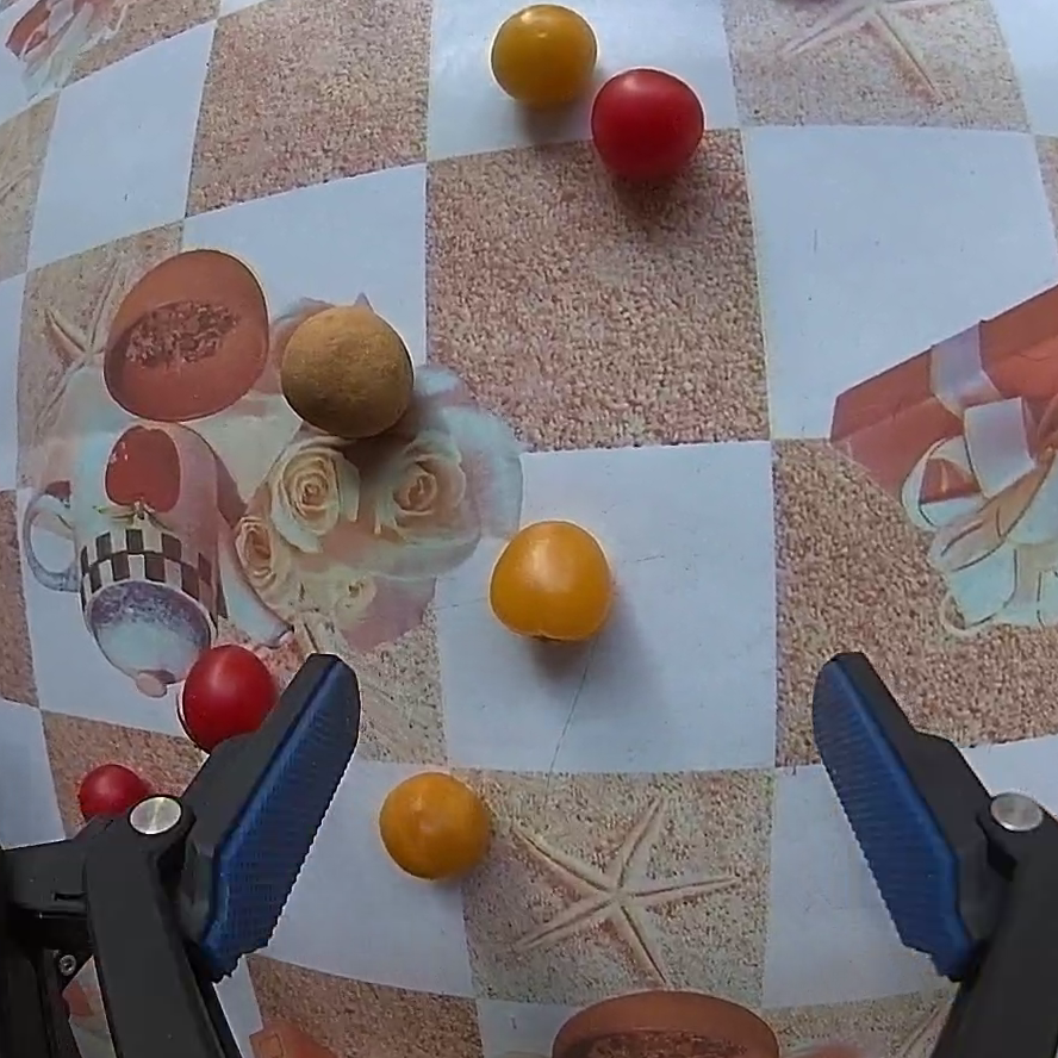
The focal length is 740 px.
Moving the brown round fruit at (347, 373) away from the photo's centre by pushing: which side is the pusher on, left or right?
Right.
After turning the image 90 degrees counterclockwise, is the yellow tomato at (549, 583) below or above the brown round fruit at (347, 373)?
Above.
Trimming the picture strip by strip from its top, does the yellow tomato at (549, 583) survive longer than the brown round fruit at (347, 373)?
Yes.
